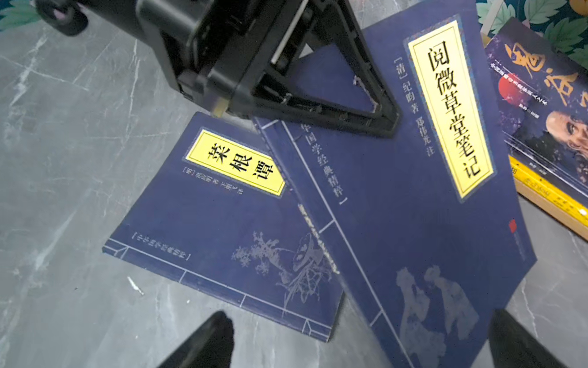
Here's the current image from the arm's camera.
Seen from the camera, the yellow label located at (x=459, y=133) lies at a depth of 0.162 meters.
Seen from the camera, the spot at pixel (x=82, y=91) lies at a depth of 0.362 meters.
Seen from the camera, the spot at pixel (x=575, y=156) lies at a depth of 0.228 meters.
